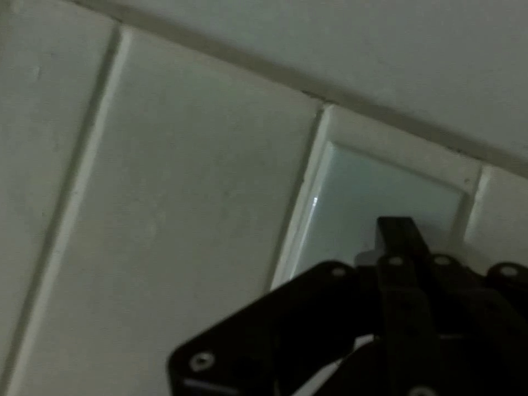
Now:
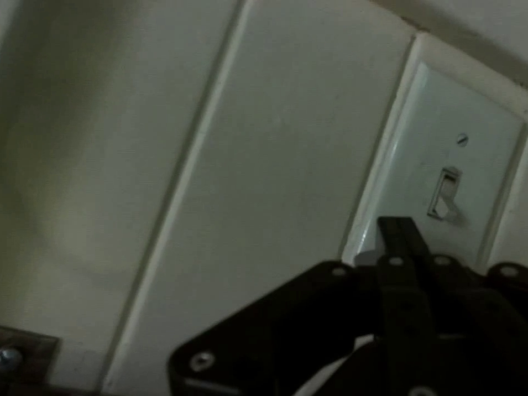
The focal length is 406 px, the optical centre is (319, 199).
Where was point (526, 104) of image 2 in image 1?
[467, 172]
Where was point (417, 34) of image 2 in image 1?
[324, 106]
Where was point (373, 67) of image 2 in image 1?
[271, 151]
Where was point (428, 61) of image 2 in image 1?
[340, 136]
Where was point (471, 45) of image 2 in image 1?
[389, 116]
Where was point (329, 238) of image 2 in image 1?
hidden
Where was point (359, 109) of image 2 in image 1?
[256, 200]
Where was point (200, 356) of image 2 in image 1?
on the gripper
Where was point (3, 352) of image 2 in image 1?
out of view
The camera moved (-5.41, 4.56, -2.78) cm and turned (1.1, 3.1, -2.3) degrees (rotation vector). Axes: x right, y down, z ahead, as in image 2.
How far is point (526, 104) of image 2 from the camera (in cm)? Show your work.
Same point in image 1: (467, 172)
Lens distortion: small
Without the rotation = (467, 172) rotated by (-1.1, -3.1, 2.3) degrees = (443, 186)
Disparity in x = 443 - 526 = -83 px
Pixels from centre = 443 - 319 = 124 px
Depth = (focal length · move right - pixels from centre · move ahead) / disparity = (406 · (-5.41) - 124 · (-2.78)) / (-83) = (-2196.46 - (-344.72)) / (-83) = -1851.74 / (-83) = 22.3 cm
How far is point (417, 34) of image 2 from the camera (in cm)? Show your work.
Same point in image 1: (324, 106)
Lens distortion: small
Without the rotation = (324, 106) rotated by (-1.1, -3.1, 2.3) degrees = (306, 114)
Disparity in x = 306 - 417 = -111 px
Pixels from centre = 306 - 319 = -13 px
Depth = (focal length · move right - pixels from centre · move ahead) / disparity = (406 · (-5.41) - (-13) · (-2.78)) / (-111) = (-2196.46 - 36.14) / (-111) = -2232.6 / (-111) = 20.1 cm
